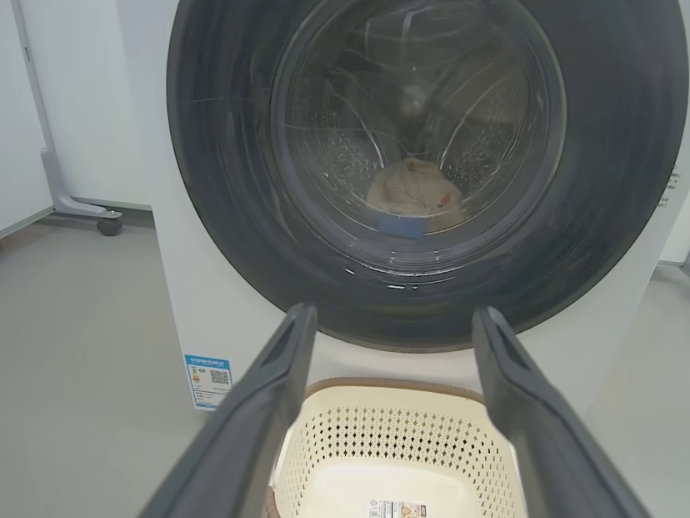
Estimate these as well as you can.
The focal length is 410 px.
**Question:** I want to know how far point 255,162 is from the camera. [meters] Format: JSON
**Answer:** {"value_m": 0.431}

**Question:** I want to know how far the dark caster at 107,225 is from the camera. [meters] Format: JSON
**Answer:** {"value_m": 1.167}

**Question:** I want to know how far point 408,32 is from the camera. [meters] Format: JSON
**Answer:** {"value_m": 0.390}

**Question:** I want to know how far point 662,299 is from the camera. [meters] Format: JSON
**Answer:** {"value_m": 1.009}

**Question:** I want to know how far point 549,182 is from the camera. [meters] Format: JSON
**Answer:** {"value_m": 0.396}

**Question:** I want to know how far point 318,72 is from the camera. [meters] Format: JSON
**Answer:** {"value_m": 0.415}

